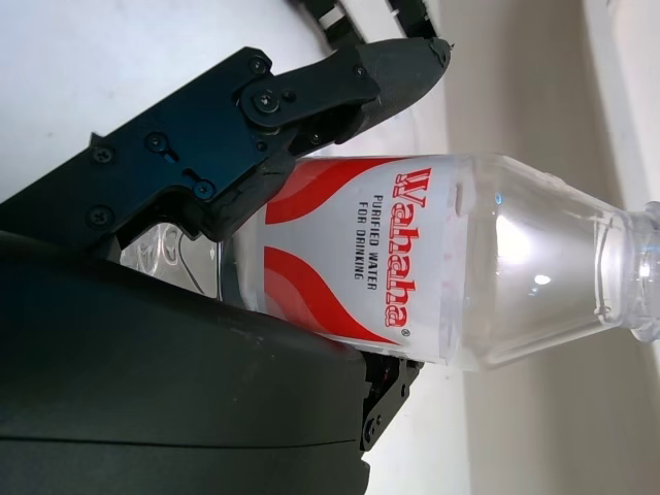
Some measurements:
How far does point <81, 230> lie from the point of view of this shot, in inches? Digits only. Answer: 2.5
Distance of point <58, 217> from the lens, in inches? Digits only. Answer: 2.5
